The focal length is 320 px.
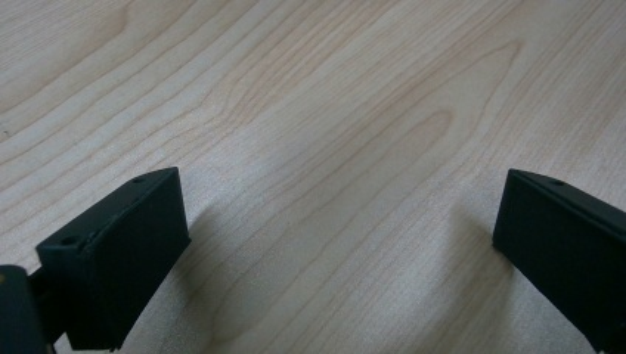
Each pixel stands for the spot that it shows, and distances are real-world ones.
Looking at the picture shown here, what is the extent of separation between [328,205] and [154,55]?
93mm

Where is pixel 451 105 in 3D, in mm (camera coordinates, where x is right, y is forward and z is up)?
(50, 116, 26)

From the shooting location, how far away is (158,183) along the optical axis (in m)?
0.07

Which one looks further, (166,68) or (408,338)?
(166,68)

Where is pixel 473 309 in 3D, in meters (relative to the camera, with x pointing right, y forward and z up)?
(0.044, 0.087, -0.036)

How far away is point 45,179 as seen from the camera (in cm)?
10.3

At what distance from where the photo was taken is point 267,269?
9.1cm

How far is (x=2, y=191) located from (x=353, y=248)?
0.369 feet

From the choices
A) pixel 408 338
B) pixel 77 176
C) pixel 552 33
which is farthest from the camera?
pixel 552 33

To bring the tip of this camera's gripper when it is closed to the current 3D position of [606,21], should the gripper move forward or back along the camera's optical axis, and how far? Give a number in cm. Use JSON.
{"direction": "forward", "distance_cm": 2.0}

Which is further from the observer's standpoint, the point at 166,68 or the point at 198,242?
the point at 166,68

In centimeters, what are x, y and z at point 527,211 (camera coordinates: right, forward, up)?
(5.0, 7.5, -0.8)

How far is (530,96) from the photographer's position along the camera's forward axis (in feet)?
0.39

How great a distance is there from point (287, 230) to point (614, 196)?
0.10m

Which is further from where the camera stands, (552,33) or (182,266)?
(552,33)

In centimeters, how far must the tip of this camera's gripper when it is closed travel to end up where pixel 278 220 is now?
2.6

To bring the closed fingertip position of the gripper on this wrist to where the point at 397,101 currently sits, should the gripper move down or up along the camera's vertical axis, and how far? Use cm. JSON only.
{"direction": "up", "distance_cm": 3.5}

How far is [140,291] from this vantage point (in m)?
0.07

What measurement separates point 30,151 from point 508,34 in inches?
7.27

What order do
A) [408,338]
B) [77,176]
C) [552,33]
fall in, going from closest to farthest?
[408,338] < [77,176] < [552,33]

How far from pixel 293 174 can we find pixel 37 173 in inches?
3.30

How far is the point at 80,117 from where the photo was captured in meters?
0.11

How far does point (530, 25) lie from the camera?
0.13m

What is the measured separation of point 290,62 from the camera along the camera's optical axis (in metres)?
0.12

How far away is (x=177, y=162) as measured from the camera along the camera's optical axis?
0.347ft

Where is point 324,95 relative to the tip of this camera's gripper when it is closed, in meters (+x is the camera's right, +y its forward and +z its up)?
(-0.006, 0.004, 0.038)

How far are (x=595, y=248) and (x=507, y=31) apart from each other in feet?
0.35
